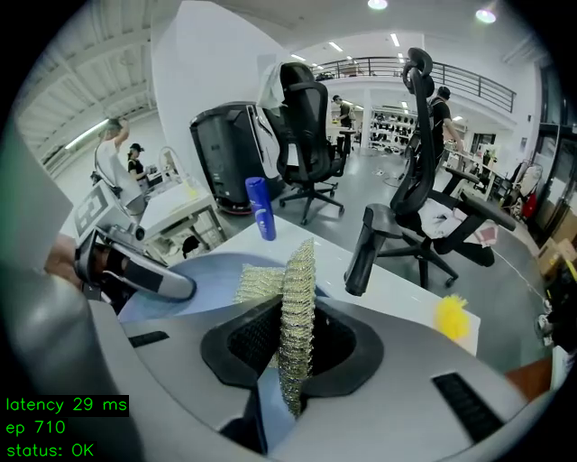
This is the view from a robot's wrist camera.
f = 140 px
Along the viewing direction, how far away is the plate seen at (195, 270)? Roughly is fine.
13 cm
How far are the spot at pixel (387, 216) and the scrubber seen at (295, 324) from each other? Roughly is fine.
14 cm
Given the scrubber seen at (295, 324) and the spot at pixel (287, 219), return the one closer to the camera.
the scrubber seen at (295, 324)
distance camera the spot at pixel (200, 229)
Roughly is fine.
135 cm
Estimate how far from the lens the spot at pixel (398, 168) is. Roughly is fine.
235 cm
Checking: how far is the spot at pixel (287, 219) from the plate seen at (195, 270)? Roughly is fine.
115 cm
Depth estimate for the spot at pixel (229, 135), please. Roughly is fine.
92 cm
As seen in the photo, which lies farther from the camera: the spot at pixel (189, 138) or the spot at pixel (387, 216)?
the spot at pixel (189, 138)
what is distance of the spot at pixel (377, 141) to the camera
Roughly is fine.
370 cm
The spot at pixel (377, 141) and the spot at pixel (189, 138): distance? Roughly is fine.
511 cm
